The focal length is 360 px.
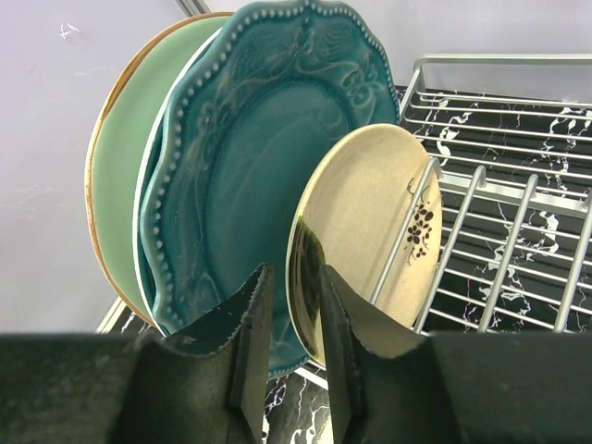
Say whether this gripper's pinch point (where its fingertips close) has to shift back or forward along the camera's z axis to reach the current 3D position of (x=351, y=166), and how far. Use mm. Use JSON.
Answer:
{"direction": "forward", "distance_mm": 52}

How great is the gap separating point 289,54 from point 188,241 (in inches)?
3.61

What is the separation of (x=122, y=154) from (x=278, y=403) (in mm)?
377

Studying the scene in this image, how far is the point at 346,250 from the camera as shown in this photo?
217mm

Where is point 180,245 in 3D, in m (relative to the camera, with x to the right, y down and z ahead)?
(-0.045, 0.007, 0.138)

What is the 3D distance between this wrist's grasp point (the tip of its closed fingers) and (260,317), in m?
0.04

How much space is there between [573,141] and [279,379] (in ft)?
1.52

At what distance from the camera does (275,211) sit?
7.44 inches

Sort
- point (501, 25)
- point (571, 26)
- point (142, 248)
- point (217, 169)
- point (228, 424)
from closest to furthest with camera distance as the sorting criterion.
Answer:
point (228, 424)
point (142, 248)
point (217, 169)
point (571, 26)
point (501, 25)

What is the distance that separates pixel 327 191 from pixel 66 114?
0.52m

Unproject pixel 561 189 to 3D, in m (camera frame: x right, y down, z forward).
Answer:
(0.303, -0.043, 0.415)

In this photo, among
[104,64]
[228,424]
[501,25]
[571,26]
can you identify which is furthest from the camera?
[104,64]

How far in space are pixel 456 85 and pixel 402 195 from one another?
369mm

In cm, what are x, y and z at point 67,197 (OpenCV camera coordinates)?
(-36.6, -4.5, 56.5)

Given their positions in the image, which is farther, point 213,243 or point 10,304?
point 10,304

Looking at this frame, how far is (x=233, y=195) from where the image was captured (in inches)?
6.39

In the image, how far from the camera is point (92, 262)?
2.066 ft

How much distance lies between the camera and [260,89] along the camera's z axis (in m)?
0.15

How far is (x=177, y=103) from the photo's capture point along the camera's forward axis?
12.0cm

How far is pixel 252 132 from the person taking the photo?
0.16 meters

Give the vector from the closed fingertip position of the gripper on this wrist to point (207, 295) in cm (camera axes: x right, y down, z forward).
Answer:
(-3.9, 1.1, 1.0)

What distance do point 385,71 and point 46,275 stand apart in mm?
607

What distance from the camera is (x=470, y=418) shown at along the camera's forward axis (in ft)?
0.10

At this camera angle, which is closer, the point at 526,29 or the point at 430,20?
the point at 526,29

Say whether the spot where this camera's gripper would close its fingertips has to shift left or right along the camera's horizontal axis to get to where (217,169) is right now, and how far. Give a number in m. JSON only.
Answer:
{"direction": "left", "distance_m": 0.032}

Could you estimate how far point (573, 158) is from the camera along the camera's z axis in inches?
16.72

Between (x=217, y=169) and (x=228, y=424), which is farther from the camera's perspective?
(x=217, y=169)
